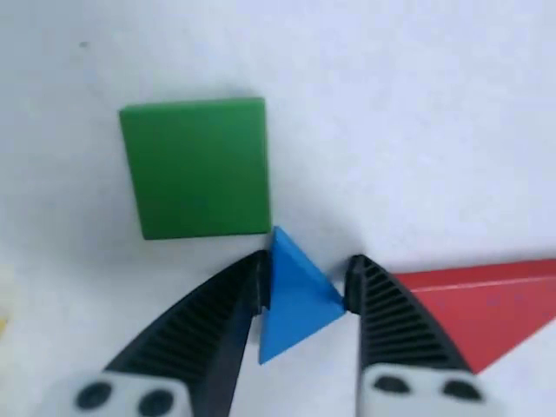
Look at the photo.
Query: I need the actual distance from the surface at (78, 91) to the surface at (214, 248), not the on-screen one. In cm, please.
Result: 5.4 cm
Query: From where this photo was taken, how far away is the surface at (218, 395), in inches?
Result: 3.6 in
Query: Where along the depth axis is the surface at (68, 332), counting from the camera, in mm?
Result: 125 mm
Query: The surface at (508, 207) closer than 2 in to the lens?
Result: no
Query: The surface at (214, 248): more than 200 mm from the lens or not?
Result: no
